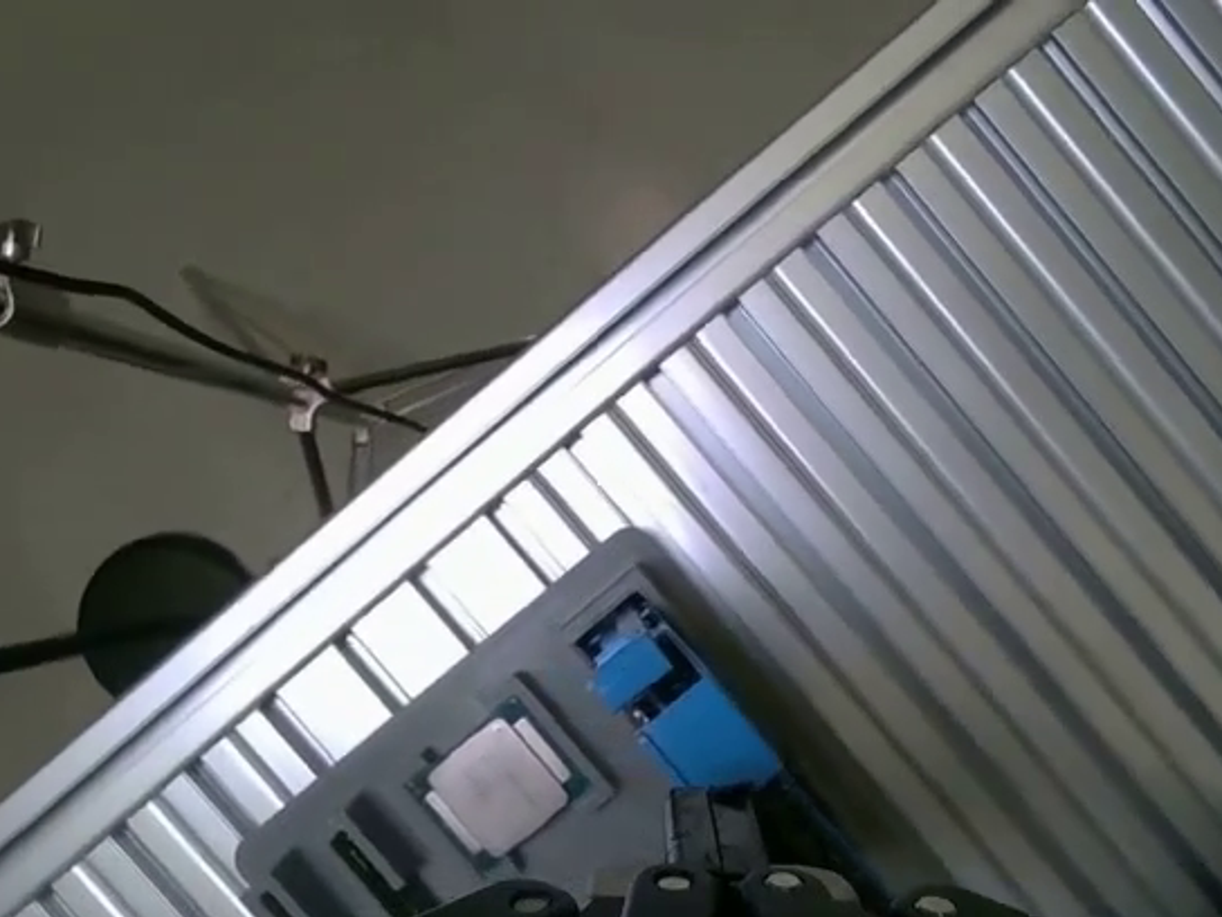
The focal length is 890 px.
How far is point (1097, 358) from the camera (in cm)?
35.0
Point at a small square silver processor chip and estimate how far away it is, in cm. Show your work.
Pixel: (504, 785)
Endpoints: (452, 829), (548, 744)
Size in pixels = √((548 − 452)² + (829 − 744)²) = 128 px
True size ≈ 4.9 cm
Distance from the camera = focal length × true size ÷ size in pixels = 890 × 4.9 ÷ 128 = 34.1 cm
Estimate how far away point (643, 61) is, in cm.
113.9
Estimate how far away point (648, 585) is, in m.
0.339
